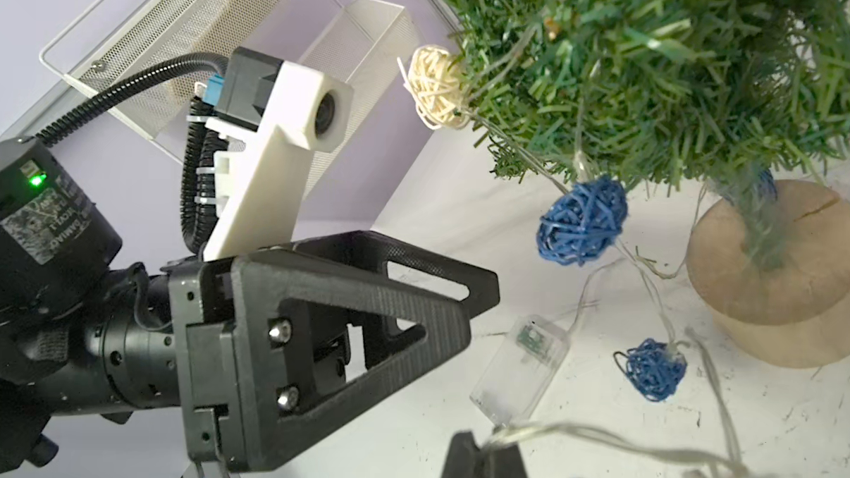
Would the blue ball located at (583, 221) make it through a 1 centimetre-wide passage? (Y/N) N
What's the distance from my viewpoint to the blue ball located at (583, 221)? approx. 16.6 centimetres
